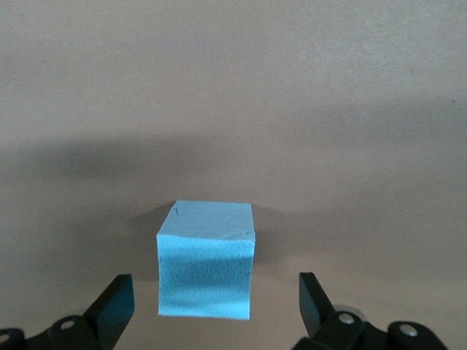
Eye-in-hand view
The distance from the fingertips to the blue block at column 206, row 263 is 11mm.
